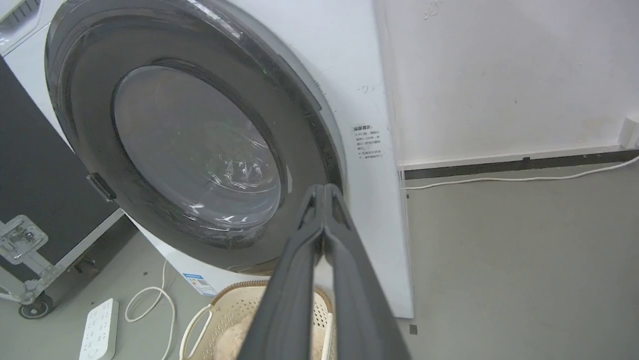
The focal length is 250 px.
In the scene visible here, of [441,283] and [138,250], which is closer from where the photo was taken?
[441,283]

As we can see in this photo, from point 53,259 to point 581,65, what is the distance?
5.810ft

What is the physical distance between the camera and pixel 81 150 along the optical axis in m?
0.409

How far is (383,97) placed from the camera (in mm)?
261

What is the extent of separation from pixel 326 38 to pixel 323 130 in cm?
9.0

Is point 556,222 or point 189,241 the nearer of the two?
point 189,241

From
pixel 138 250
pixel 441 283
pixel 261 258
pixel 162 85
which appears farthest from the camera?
pixel 138 250

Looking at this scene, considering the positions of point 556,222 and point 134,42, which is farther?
point 556,222

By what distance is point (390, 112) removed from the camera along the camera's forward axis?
0.894 ft

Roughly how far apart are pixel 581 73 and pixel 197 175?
99.0 cm

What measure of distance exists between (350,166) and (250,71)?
0.537ft

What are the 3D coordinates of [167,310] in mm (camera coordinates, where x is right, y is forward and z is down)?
(-469, 749, 419)

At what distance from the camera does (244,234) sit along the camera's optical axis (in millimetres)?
449

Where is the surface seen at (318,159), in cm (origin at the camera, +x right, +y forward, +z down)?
(0.1, 27.7, -2.0)

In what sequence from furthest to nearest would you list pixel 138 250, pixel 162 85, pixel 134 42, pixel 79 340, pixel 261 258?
pixel 138 250 → pixel 79 340 → pixel 261 258 → pixel 162 85 → pixel 134 42

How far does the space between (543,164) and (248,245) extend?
930mm

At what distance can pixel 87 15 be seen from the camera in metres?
0.256

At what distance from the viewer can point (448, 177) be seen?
2.888 ft

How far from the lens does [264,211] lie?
433 millimetres

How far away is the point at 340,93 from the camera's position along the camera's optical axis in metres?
0.270

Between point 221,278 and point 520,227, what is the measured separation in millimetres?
810

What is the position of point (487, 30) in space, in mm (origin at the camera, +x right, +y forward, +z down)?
(440, 612, -379)

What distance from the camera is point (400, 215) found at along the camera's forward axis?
35.2cm
